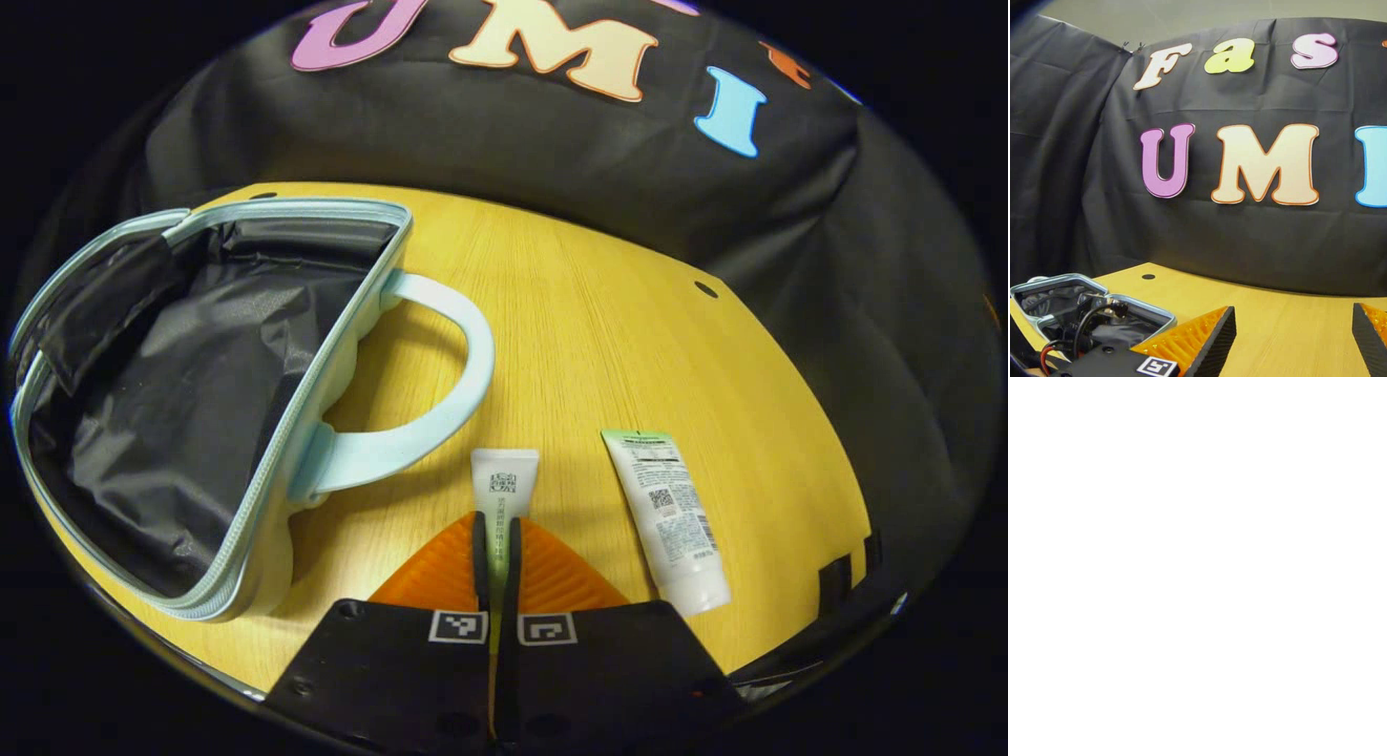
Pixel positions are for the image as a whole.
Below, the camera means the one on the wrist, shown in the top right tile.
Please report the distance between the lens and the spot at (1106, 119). 1237 millimetres
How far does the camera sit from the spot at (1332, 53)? 689 millimetres
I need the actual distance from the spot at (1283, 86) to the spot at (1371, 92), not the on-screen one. 333 millimetres
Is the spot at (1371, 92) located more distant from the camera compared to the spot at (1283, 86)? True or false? false
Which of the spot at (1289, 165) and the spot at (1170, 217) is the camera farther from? the spot at (1170, 217)
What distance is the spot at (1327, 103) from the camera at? 683 millimetres
